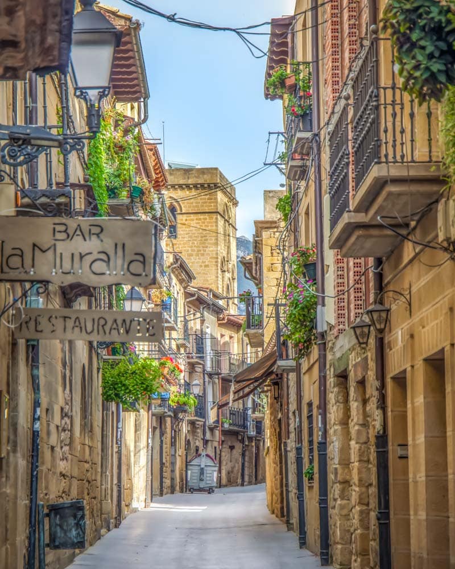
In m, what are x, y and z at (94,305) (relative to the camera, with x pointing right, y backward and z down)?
(-2.59, -21.38, 0.40)

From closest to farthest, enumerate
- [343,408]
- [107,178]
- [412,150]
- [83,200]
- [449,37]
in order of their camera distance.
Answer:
[449,37], [412,150], [343,408], [83,200], [107,178]

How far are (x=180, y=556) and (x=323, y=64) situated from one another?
840cm

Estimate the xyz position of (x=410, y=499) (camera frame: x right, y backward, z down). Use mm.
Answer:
(1687, -10117, 1980)

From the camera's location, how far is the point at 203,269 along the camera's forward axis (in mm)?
75625

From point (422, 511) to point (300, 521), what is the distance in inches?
406

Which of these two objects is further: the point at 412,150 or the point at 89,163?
the point at 89,163

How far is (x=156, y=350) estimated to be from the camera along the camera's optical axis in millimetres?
34250

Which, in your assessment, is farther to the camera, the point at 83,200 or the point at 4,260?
the point at 83,200

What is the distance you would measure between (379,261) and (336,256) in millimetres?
3411

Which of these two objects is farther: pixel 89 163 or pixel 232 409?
pixel 232 409

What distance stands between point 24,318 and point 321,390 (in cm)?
751

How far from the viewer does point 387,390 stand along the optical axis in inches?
453

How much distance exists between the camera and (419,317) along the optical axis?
9.74 meters

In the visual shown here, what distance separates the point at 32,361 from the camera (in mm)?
12766

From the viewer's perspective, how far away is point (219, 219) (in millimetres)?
76062

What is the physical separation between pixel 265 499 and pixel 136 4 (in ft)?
107

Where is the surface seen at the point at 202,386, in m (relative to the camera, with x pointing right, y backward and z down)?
(-1.46, -64.94, 6.04)

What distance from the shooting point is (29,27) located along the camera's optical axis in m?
6.25

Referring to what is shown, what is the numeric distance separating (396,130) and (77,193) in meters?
11.0

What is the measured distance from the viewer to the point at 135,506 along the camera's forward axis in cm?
3416

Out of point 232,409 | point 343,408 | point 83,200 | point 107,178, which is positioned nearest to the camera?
point 343,408

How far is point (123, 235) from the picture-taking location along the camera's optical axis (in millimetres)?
7250
